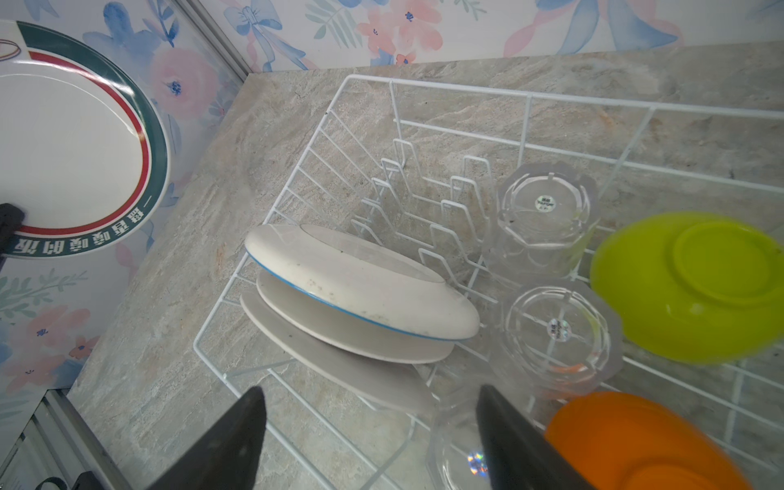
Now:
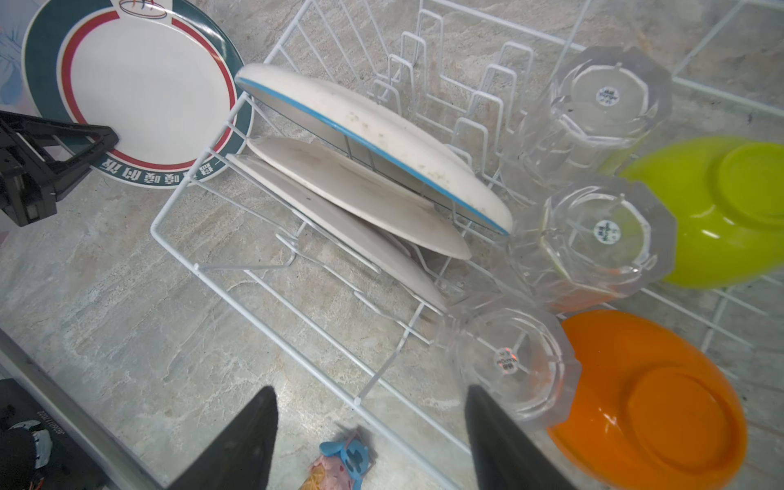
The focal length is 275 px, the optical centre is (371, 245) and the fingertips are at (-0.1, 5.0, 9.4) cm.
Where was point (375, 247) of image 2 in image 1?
[349, 370]
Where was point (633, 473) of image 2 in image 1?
out of view
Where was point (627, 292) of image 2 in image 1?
[586, 390]
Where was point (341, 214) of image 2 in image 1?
[319, 343]
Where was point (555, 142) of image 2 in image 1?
[508, 245]
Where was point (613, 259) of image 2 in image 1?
[568, 356]
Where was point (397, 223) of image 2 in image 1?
[366, 346]
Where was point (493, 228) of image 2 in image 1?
[445, 340]
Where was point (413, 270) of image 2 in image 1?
[392, 379]
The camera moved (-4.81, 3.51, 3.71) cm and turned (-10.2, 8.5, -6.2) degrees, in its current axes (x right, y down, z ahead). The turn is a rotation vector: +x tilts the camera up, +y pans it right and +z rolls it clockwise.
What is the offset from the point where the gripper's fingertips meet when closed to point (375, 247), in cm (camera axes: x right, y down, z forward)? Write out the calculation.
In image 1: (349, 370)
Lens distortion: small
Without the rotation = (349, 370) rotated by (10.2, -8.5, 6.2) degrees = (299, 312)
Parallax in x = 299 − 375 = -76 px
Pixels from centre = 299 − 371 = -72 px
Depth = (focal length × move right − pixels from centre × move ahead) / parallax = (275 × (-4.81) − (-72) × 3.71) / (-76) = (-1322.75 − (-267.12)) / (-76) = -1055.63 / (-76) = 13.9 cm
Right of the camera = (x − centre x) × depth / focal length = (375 − 371) × 13.9 / 275 = 0.2 cm
Down from the camera = (y − centre y) × depth / focal length = (247 − 245) × 13.9 / 275 = 0.1 cm
From the fingertips = (right, down, depth) − fingertips = (0.2, 0.1, 13.9) − (-0.1, 5.0, 9.4) = (0.3, -4.9, 4.5) cm
Between the fingers? no
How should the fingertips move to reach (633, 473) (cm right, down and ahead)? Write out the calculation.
In image 1: out of view, so can't triangulate
Estimated depth ≈ 16.1 cm
Right of the camera ≈ 15.5 cm
Down from the camera ≈ 12.5 cm
From the fingertips = (right, down, depth) − fingertips = (15.5, 12.5, 16.1) − (-0.1, 5.0, 9.4) = (15.6, 7.5, 6.7) cm
Between the fingers? no
